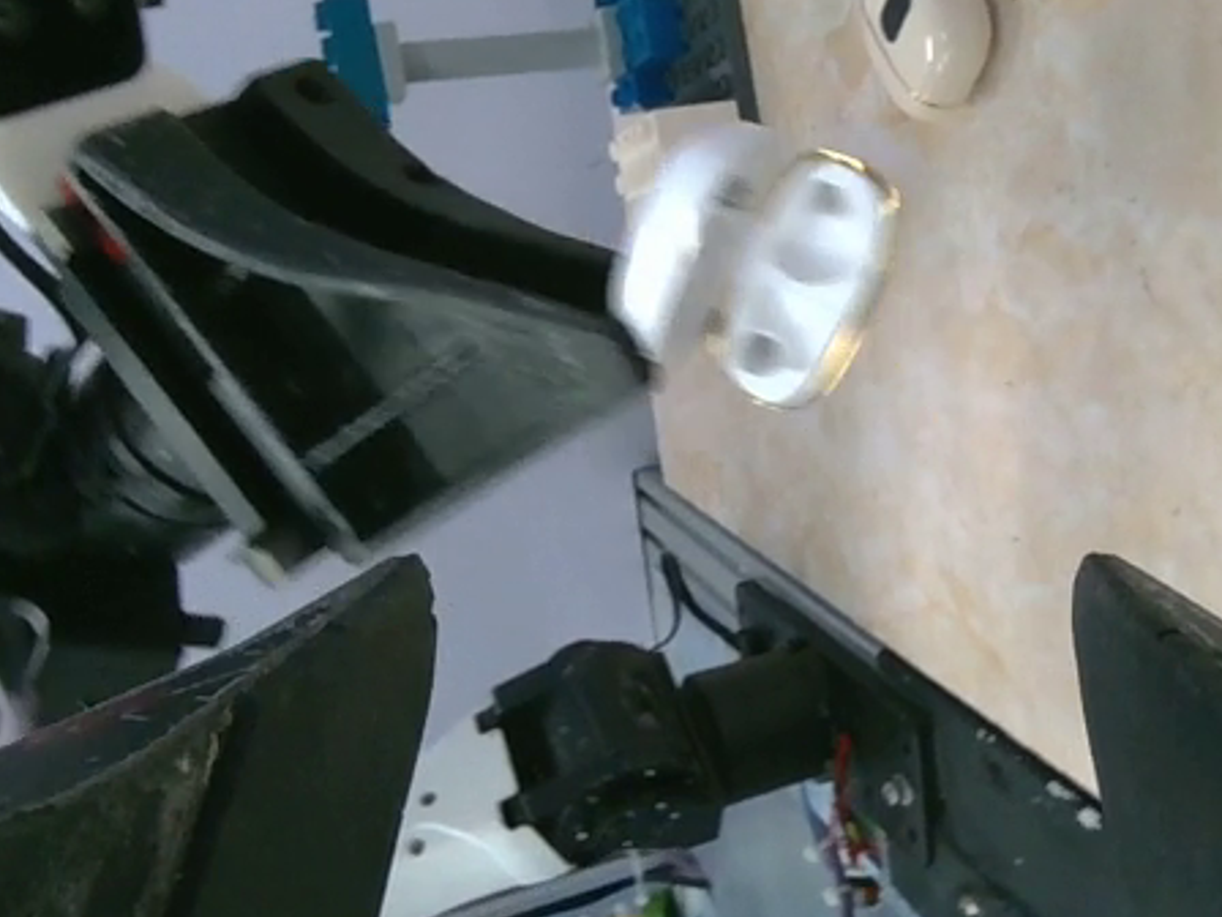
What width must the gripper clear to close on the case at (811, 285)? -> approximately 4.5 centimeters
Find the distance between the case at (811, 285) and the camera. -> approximately 21.0 centimeters
